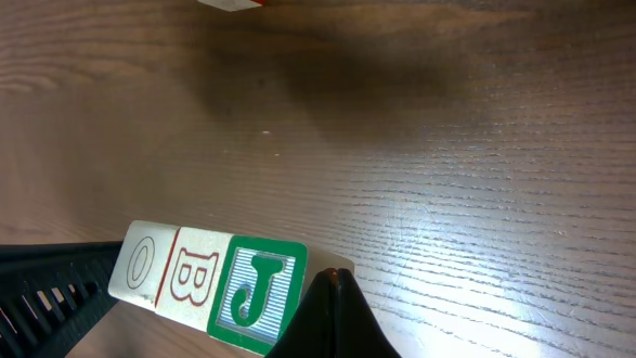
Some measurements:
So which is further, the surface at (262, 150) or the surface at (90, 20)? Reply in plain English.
Measured from the camera, the farther of the surface at (262, 150) and the surface at (90, 20) is the surface at (90, 20).
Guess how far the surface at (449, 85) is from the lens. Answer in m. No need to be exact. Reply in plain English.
Relative to the camera, the surface at (449, 85) sits at a depth of 0.18 m.
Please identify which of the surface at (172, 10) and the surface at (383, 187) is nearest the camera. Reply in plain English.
Comparing the surface at (172, 10) and the surface at (383, 187), the smaller distance from the camera belongs to the surface at (383, 187).
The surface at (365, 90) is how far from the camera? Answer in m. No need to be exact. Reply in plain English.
The distance between the lens and the surface at (365, 90) is 0.21 m.
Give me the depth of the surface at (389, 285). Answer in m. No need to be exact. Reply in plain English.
The z-distance from the camera to the surface at (389, 285) is 0.22 m.
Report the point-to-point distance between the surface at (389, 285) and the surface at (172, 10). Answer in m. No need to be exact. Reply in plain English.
The surface at (389, 285) and the surface at (172, 10) are 0.27 m apart.
